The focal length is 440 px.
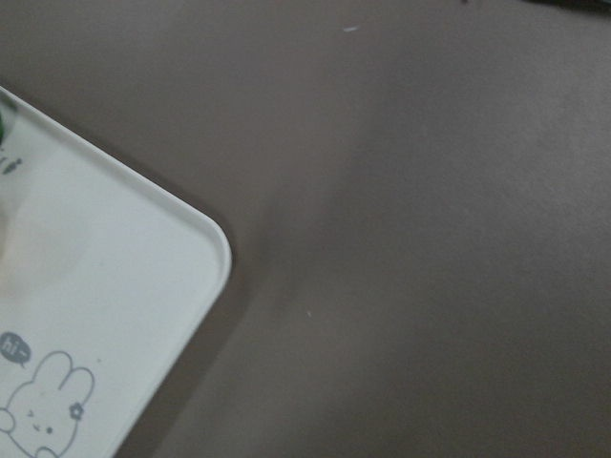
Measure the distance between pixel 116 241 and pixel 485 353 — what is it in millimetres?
243

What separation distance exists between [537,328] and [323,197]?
0.479 ft

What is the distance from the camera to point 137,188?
304 mm

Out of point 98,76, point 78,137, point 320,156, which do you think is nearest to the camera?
point 320,156

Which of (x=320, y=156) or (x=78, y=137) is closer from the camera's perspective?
(x=320, y=156)

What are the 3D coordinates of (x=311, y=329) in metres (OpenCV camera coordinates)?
(0.003, 0.062, 0.267)

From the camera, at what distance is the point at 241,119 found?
12.06 inches

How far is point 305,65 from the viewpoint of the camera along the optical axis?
0.308 m

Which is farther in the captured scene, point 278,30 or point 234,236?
point 278,30

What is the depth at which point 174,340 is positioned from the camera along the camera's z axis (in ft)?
0.910

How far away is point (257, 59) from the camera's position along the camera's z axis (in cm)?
31.5

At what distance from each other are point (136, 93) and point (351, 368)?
24.6 cm

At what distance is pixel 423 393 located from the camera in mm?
249

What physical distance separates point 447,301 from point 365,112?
0.433 feet

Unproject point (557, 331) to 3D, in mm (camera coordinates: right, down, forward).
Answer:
(139, 58, 245)

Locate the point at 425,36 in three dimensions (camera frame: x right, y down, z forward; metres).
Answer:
(0.080, -0.129, 0.298)

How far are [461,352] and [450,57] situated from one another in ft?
0.617

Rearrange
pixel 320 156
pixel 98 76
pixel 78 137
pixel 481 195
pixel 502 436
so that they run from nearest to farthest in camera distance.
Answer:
pixel 502 436 → pixel 481 195 → pixel 320 156 → pixel 78 137 → pixel 98 76

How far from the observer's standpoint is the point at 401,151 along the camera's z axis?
0.928ft

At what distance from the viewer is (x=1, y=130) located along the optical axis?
335mm

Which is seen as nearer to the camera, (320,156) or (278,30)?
(320,156)

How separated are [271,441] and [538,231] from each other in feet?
0.651

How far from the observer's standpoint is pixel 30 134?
0.331 m
